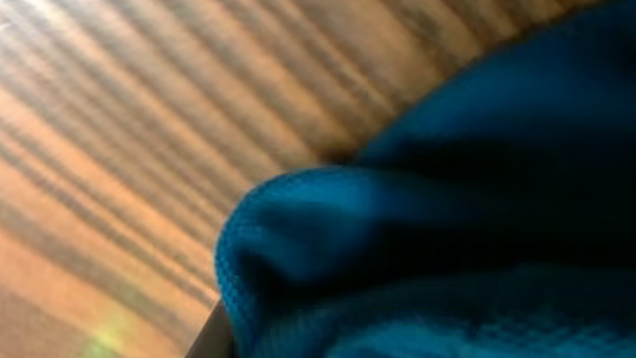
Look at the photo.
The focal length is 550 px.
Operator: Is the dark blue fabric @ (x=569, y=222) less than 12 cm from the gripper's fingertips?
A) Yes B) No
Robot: A
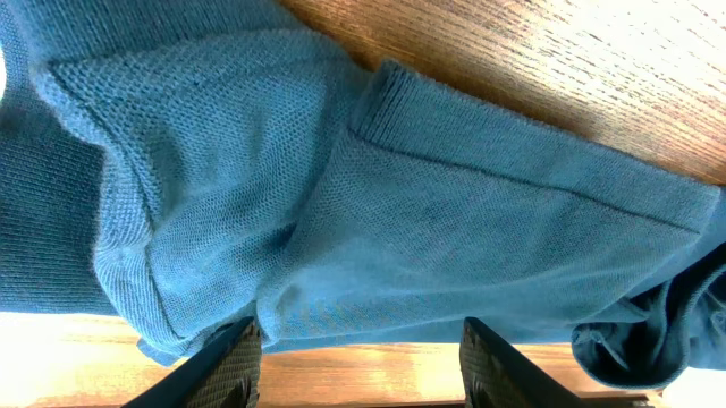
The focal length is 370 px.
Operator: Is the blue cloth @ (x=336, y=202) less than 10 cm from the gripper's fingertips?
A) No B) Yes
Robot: B
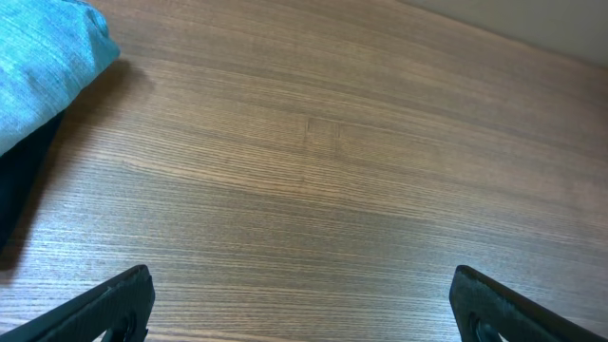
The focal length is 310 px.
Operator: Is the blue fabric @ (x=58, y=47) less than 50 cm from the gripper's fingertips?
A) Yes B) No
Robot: A
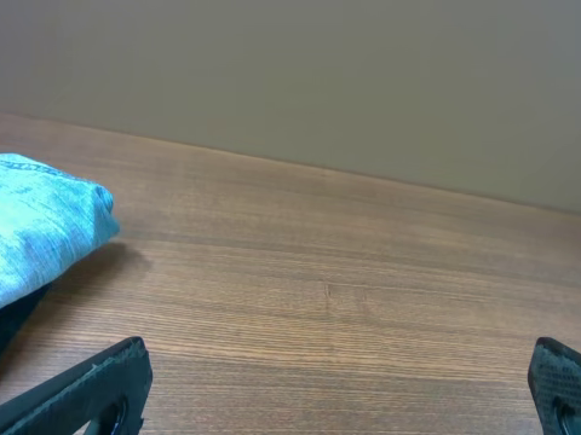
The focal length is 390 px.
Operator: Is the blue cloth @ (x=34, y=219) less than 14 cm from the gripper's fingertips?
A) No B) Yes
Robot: A
